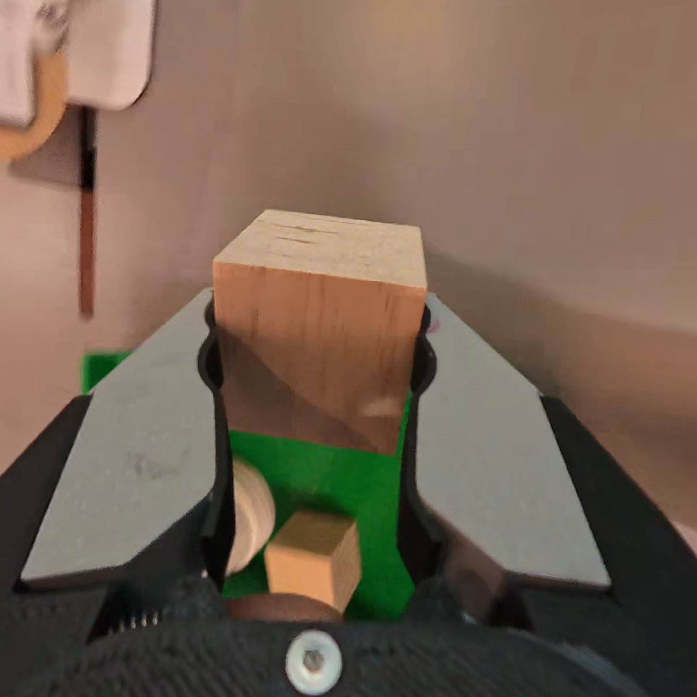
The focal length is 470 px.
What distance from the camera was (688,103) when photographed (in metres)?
0.238

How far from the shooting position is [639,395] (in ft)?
0.912

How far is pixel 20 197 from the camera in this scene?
426mm

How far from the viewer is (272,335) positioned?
11.6 cm

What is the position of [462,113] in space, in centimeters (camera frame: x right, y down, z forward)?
(6.4, -13.8, 27.5)

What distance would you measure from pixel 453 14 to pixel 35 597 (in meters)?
0.318

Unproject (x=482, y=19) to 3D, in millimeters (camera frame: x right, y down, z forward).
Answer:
(72, -183, 260)

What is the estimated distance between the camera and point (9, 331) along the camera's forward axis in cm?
47.6

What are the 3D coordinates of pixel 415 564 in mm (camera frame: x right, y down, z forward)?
(10, 35, 78)

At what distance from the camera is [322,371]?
0.119m

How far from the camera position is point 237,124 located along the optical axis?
0.327 metres

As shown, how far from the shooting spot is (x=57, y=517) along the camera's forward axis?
0.219ft

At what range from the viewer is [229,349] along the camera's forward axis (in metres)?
0.119

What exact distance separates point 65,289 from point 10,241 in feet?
0.282
